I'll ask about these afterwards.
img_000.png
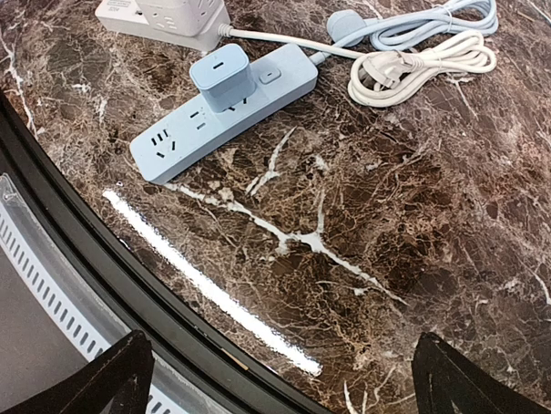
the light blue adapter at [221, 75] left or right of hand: Left
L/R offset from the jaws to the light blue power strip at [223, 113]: 2.0 inches to the left
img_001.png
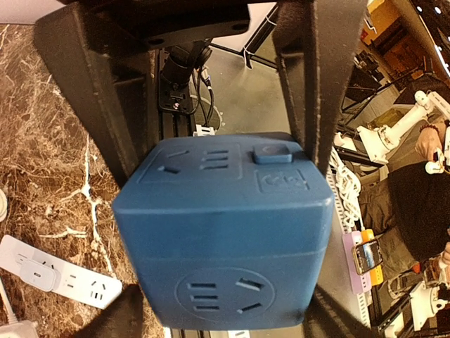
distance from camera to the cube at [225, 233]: 2.2 inches
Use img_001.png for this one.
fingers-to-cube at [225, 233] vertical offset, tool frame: 2.0 inches up
